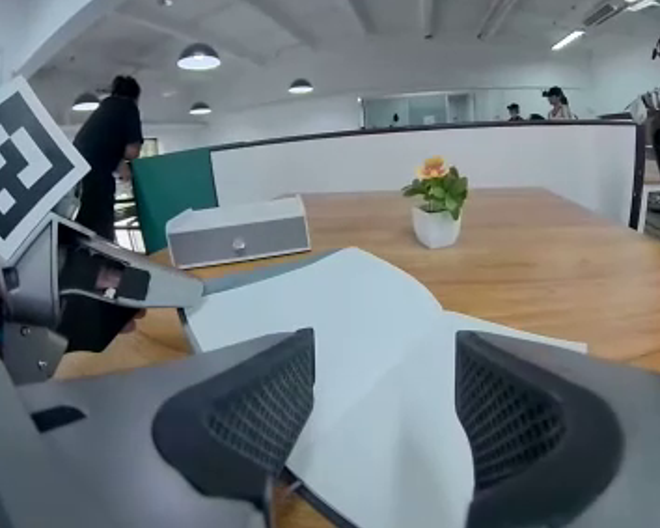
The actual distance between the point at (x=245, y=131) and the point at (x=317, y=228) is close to 20.1 feet.
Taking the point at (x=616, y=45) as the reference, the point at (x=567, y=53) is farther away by 3.1 feet.
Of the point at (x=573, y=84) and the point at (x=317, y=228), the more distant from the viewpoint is the point at (x=573, y=84).
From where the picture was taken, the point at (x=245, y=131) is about 18.9 feet away.
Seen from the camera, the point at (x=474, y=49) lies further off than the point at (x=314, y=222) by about 10.5 feet.
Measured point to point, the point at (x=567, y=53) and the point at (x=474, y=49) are 6.7 feet apart.
